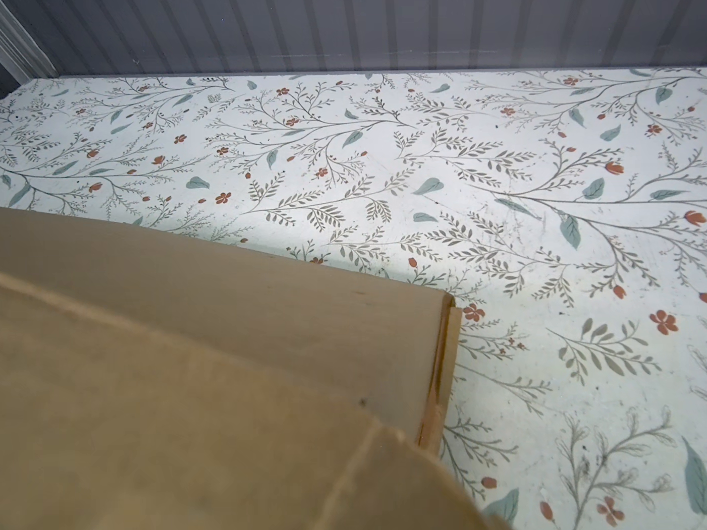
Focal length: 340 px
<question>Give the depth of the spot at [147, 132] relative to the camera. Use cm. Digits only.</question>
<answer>47.6</answer>
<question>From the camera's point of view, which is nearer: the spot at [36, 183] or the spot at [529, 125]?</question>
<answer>spot at [529, 125]</answer>
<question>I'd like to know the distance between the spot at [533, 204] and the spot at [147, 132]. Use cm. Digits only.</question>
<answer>48.6</answer>
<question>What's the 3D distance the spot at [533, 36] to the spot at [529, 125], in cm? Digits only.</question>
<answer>15.5</answer>
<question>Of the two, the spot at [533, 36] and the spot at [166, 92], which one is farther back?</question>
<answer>spot at [166, 92]</answer>
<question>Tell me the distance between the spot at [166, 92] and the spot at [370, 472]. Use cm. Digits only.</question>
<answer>60.8</answer>
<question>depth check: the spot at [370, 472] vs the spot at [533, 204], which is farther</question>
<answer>spot at [533, 204]</answer>
